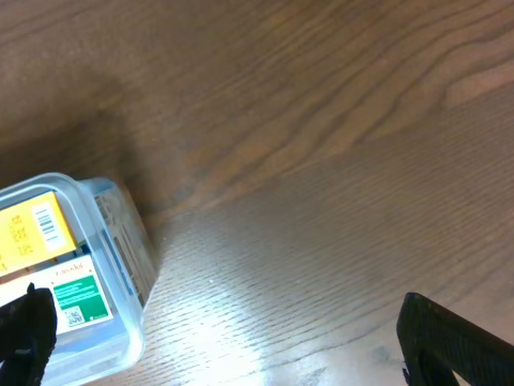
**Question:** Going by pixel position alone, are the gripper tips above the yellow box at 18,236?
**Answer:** No

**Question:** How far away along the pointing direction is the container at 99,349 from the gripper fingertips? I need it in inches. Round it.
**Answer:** About 4 inches

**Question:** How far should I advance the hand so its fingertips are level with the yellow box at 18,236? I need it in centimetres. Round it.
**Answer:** About 11 centimetres

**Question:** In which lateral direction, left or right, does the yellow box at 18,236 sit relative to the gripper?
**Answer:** Left

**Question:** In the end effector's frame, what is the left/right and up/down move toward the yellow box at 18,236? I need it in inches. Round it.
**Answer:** 5 inches left and 2 inches down

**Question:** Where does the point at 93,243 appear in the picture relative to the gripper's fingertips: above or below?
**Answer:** Above

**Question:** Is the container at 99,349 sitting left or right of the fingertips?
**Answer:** Left

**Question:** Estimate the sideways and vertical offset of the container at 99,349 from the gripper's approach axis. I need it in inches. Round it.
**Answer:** 4 inches left and 6 inches down

